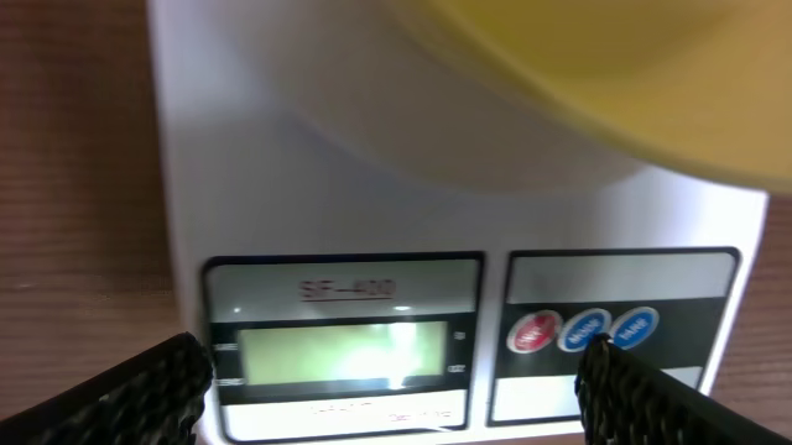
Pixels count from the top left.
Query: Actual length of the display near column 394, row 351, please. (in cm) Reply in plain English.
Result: I make the display near column 394, row 351 about 5.2 cm.
